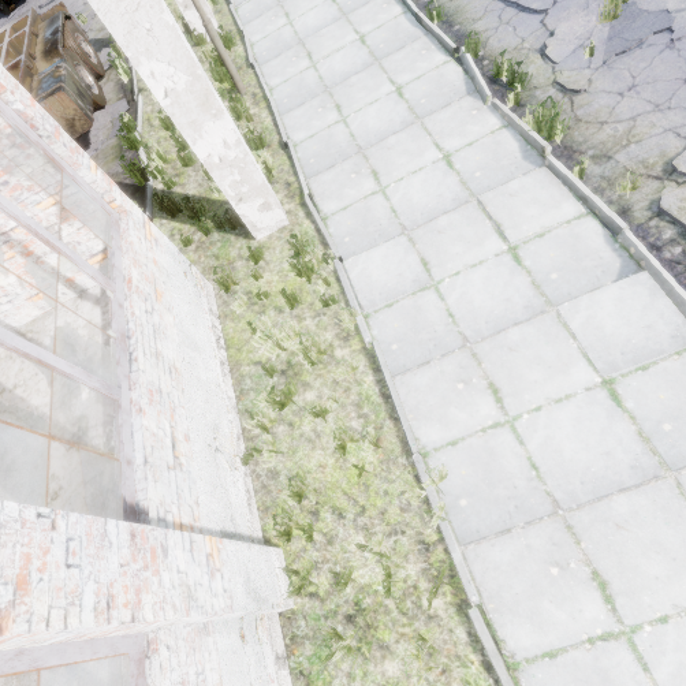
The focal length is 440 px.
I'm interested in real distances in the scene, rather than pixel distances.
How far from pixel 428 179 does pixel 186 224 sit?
14.0 feet

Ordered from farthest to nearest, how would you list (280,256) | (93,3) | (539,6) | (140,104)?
(140,104) → (539,6) → (280,256) → (93,3)

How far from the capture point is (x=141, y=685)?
2589mm

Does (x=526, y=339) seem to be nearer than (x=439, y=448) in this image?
No

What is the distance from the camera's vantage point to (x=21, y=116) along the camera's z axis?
13.9 feet

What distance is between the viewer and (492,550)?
406 centimetres

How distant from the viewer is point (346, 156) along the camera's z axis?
7454mm

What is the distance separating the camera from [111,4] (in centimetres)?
447

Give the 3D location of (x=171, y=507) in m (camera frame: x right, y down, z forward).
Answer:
(-1.44, 1.39, 3.51)

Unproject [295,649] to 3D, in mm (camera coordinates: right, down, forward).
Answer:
(-474, 3093, 4127)

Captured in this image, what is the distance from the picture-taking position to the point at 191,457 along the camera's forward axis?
4159mm

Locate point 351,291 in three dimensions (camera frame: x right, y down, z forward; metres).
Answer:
(0.11, -0.66, 5.97)

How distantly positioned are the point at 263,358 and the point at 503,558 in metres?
3.76

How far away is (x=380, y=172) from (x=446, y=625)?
609 centimetres

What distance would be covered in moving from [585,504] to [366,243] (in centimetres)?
422

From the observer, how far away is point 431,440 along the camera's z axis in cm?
475

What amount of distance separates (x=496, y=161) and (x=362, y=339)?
125 inches

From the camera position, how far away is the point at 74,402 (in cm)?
505

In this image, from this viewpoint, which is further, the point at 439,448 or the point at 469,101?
the point at 469,101

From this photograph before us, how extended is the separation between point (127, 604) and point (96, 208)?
4.44m

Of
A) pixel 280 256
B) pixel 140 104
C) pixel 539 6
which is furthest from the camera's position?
pixel 140 104

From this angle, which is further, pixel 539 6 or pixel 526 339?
pixel 539 6

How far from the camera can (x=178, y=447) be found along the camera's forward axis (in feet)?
13.2
